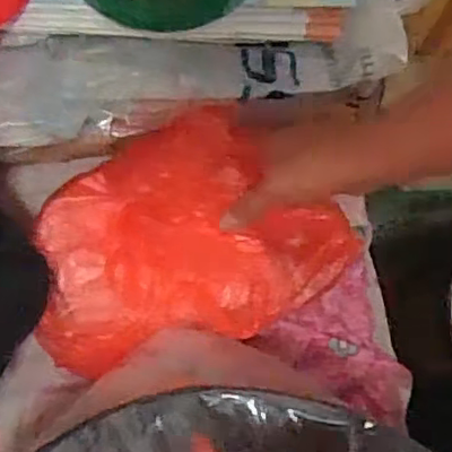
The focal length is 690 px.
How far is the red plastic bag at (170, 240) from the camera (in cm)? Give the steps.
Endpoints: (64, 368), (333, 202)
True span ≈ 25.2 cm
Span in pixels = √((333 - 64)² + (368 - 202)²) = 316 px
Depth = focal length × true span / span in pixels = 690 × 25.2 / 316 = 55.0 cm
